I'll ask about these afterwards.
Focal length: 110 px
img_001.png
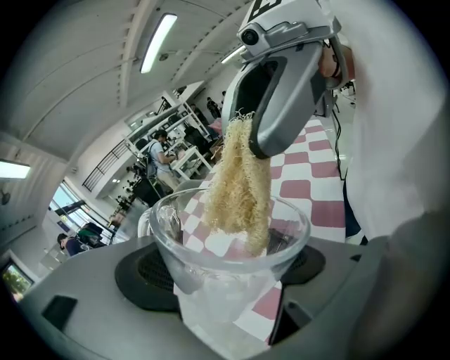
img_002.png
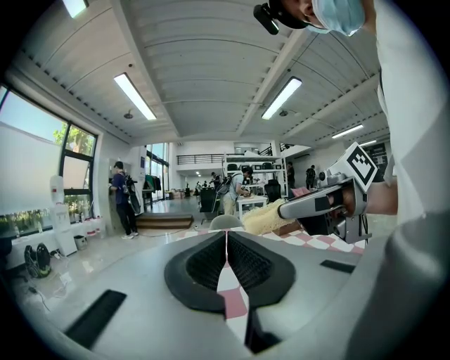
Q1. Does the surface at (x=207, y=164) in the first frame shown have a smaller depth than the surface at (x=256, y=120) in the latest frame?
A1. yes

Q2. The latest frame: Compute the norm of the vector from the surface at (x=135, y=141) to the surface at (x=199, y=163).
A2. 2783mm

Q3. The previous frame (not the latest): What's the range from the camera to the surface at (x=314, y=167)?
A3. 271mm

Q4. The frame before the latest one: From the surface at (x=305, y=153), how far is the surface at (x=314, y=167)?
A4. 82mm

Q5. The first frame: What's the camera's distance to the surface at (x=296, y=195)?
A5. 255mm

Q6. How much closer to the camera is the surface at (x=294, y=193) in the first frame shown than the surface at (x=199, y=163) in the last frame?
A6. 4556mm

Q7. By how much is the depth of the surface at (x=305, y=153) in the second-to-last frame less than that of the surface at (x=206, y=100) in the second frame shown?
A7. 1600mm

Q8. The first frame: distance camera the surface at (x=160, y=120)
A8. 2494mm

